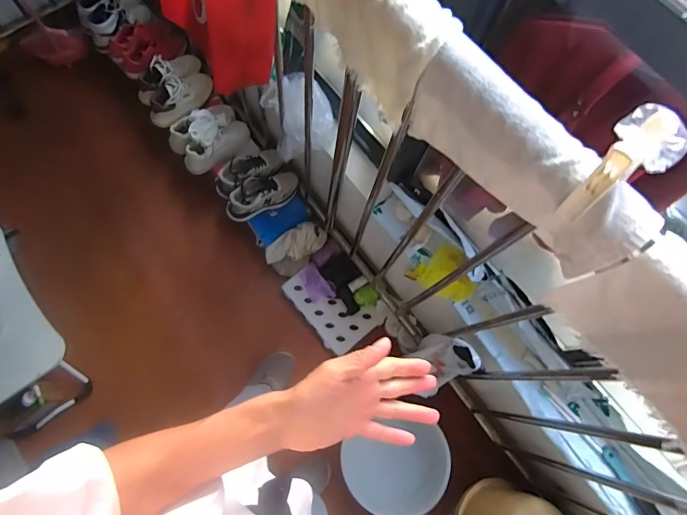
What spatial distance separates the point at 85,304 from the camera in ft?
5.26

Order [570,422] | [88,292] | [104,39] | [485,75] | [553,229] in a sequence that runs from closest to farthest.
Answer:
[485,75] < [553,229] < [570,422] < [104,39] < [88,292]

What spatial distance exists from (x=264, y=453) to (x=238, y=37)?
805 mm

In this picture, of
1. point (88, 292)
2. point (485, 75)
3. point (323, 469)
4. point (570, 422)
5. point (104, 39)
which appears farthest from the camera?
point (88, 292)

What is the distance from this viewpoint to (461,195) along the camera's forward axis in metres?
1.14

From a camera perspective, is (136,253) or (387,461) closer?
(387,461)

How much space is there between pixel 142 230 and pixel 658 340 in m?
1.70

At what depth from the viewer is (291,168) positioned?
145.4 cm

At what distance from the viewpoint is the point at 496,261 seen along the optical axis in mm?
1083

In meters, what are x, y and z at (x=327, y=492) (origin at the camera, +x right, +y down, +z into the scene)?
(-0.054, 0.738, 1.293)

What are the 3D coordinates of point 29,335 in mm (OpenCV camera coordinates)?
(-991, 247, 1200)

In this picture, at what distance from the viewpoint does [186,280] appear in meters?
1.60

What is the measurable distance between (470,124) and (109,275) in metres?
1.61

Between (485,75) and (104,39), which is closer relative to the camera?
(485,75)

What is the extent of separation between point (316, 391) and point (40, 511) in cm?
23.8

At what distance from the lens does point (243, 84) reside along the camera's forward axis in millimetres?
982

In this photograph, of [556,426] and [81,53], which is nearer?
[556,426]

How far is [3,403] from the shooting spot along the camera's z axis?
1.12m

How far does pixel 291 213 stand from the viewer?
4.913ft

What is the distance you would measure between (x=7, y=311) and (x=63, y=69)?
1.02 meters

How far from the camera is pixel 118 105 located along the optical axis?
5.884 feet

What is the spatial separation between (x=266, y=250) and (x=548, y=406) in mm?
957

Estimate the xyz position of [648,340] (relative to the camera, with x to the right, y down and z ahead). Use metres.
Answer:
(0.375, 0.103, 0.552)
